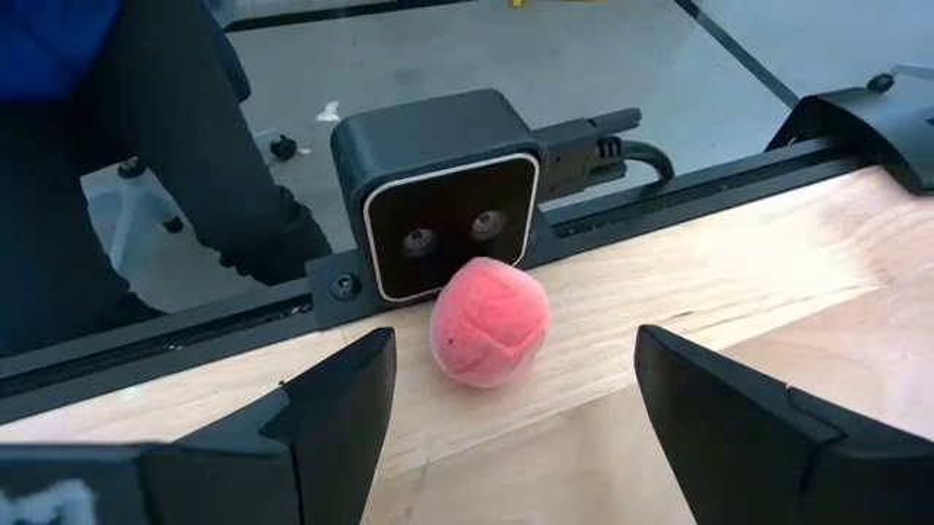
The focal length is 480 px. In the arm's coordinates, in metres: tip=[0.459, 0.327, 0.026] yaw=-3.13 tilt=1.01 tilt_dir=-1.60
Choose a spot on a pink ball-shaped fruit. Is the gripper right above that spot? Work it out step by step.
Pink ball-shaped fruit: pixel (492, 321)
Going straight down, the gripper lands at: (510, 357)
Gap right in the picture ≈ -0.005 m
Gap up in the picture ≈ 0.007 m
Picture right, in the arm's axes = (cos(yaw), sin(yaw)) = (cos(-3.13), sin(-3.13)) = (-1.000, -0.012)
Picture up, in the arm's axes = (-sin(yaw), cos(yaw)) = (0.012, -1.000)
Move = gap right · picture right + gap up · picture up = -0.005 · (-1.000, -0.012) + 0.007 · (0.012, -1.000) = (0.005, -0.007) m
New position = tip + move = (0.459, 0.327) + (0.005, -0.007) = (0.464, 0.320) m
Length of the move = √(0.005² + (-0.007)²) = 0.009 m
Lined up (within 0.02 m)? 0.009 < 0.02, so yes
